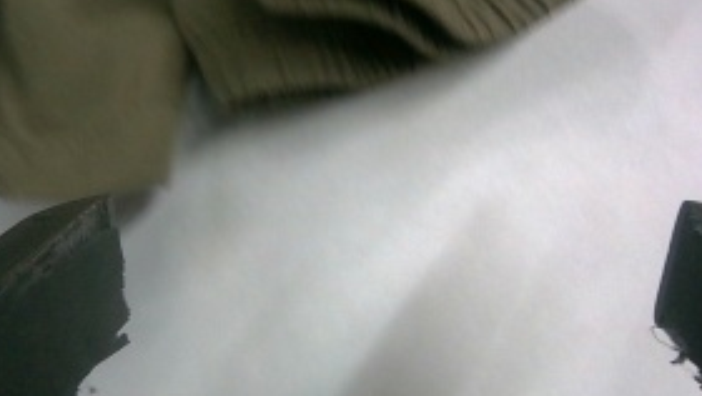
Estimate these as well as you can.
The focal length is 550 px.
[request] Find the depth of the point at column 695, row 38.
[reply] About 21.2 centimetres.
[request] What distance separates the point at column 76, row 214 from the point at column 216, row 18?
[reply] About 7.4 centimetres.
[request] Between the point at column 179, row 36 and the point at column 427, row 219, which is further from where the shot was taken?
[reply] That would be the point at column 427, row 219.
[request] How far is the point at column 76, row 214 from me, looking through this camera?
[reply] Roughly 7.5 centimetres.
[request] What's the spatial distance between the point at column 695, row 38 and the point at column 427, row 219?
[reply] Close to 14.1 centimetres.
